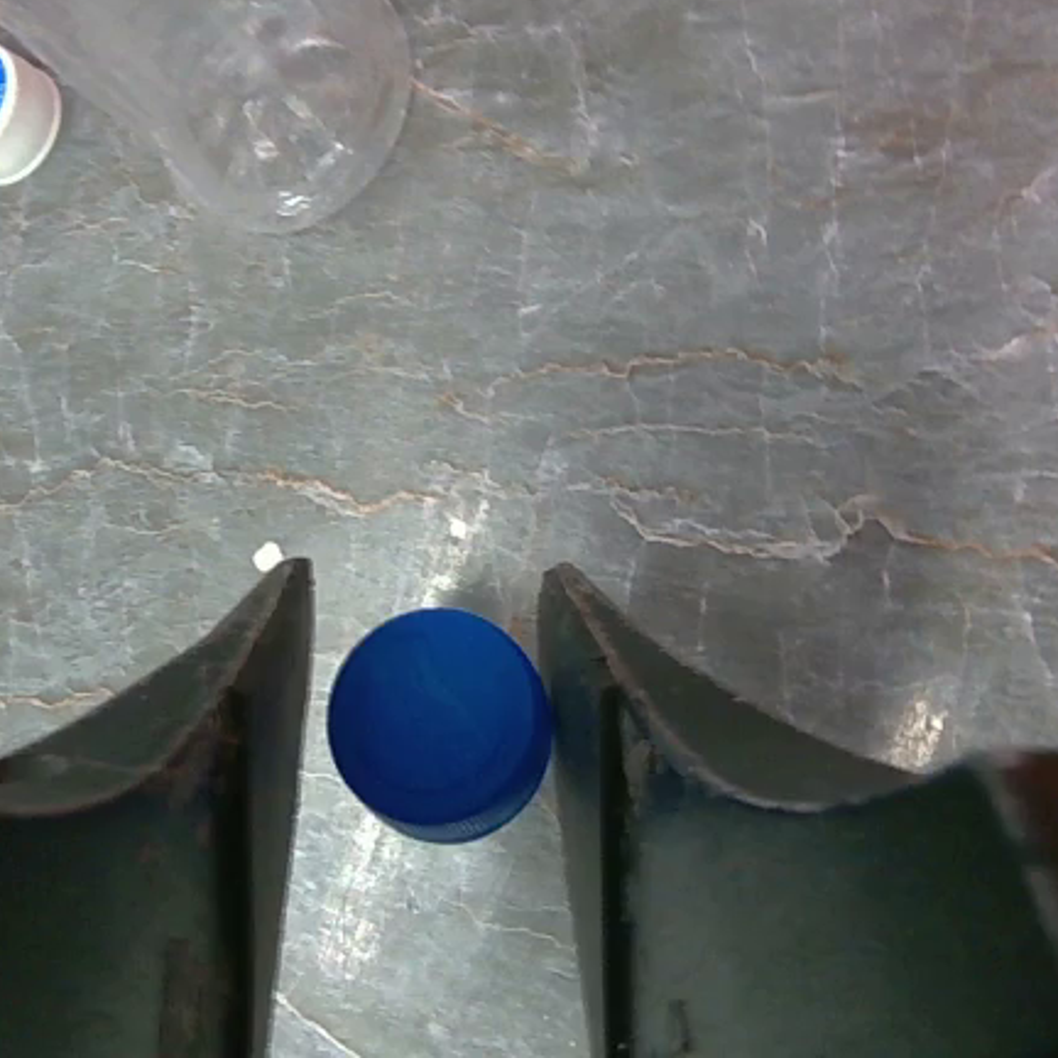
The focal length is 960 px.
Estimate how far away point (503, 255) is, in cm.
18.7
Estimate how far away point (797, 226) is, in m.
0.17
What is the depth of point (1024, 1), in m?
0.16
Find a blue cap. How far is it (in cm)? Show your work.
Pixel: (439, 716)
Opposite edges: (360, 643), (523, 806)
Apparent size = sqrt((523 - 360)^2 + (806 - 643)^2) = 231 px
Actual size ≈ 3.2 cm
Distance from the camera = focal length * actual size / apparent size = 960 * 3.2 / 231 = 13.3 cm
